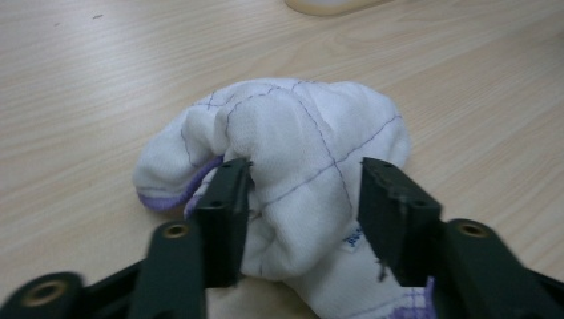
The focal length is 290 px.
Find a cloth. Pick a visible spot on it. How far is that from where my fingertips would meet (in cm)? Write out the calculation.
Where the fingertips would meet: at (306, 178), depth ≈ 11.4 cm
Cloth: at (303, 126), depth ≈ 11.3 cm
Forward = object depth - fingertip depth = 11.3 - 11.4 = -0.1 cm
Right of the fingertips ≈ -0.1 cm
Down from the fingertips ≈ -2.0 cm
Distance = √(forward² + right² + down²) = √((-0.1)² + (-0.1)² + (-2.0)²) = 2.0 cm
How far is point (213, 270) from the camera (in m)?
0.072
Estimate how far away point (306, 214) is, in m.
0.105
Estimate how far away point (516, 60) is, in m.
0.258
